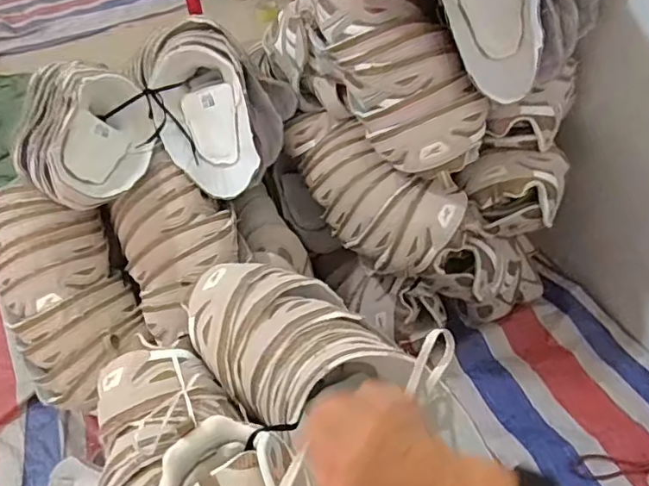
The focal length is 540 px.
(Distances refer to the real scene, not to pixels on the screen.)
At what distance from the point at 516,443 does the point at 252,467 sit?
548 millimetres

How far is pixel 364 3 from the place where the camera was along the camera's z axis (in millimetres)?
727

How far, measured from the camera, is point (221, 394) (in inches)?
22.00

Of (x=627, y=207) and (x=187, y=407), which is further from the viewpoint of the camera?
(x=627, y=207)

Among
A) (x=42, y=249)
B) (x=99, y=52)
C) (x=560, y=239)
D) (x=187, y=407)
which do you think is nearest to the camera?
(x=187, y=407)

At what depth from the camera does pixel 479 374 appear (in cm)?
88.7

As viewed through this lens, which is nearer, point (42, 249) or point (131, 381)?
point (131, 381)

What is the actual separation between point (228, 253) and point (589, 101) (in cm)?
62.3

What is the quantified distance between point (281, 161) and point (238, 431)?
622 millimetres

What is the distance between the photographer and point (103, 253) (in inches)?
29.90

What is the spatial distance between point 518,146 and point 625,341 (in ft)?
1.32

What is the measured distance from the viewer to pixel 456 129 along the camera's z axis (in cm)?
70.3

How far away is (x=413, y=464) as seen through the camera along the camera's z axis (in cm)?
32.9

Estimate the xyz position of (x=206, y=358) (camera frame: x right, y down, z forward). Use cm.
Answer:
(-12.7, 12.4, 56.9)

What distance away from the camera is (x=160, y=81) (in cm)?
82.2

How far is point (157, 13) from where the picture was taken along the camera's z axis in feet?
6.25

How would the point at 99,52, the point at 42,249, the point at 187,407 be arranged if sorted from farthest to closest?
the point at 99,52 > the point at 42,249 > the point at 187,407

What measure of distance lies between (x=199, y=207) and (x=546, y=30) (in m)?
0.50

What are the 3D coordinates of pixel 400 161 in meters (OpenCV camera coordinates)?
(0.102, -0.110, 0.743)

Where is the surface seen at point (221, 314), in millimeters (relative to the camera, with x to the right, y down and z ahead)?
(-109, 76, 560)

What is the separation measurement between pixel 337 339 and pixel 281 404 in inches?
3.23

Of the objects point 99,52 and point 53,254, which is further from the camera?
point 99,52

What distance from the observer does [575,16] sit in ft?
2.31
